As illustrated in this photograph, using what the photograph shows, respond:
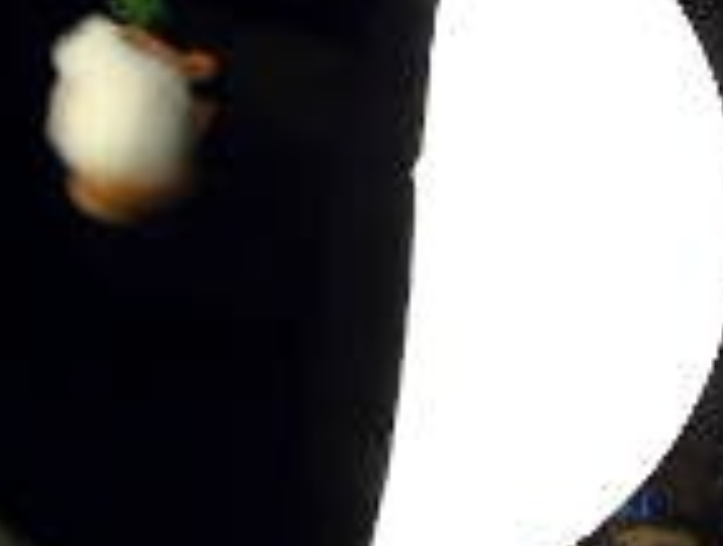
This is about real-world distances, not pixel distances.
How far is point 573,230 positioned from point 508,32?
0.819ft

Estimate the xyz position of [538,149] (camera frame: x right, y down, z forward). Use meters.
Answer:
(0.195, -0.129, 0.375)

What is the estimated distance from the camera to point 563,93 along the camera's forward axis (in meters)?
0.365

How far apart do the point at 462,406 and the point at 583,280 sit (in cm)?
19.8

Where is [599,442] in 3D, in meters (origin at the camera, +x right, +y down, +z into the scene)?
(0.283, 0.253, 0.452)

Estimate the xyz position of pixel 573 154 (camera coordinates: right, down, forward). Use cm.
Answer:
(24.6, -12.6, 38.1)

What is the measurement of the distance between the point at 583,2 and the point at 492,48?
17.7 cm

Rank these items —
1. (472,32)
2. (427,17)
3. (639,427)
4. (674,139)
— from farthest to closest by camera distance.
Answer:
(639,427) > (674,139) > (472,32) > (427,17)

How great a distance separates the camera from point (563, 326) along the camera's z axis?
413 millimetres

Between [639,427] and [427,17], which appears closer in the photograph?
[427,17]

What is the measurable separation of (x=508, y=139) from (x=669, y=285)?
0.327 meters

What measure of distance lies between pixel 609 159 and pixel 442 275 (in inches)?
10.15

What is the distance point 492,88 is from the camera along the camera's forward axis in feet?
1.164

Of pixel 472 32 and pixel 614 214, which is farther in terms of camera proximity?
pixel 614 214

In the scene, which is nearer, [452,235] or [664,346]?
[452,235]

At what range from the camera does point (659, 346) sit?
44.4 cm

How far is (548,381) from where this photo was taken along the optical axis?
42.1 centimetres

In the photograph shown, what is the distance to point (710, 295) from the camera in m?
0.449

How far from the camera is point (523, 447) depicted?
0.431 m

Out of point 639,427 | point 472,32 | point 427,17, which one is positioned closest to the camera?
point 427,17

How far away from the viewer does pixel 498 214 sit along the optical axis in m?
0.381

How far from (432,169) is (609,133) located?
0.804 feet

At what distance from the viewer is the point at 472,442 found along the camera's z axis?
41.7 centimetres
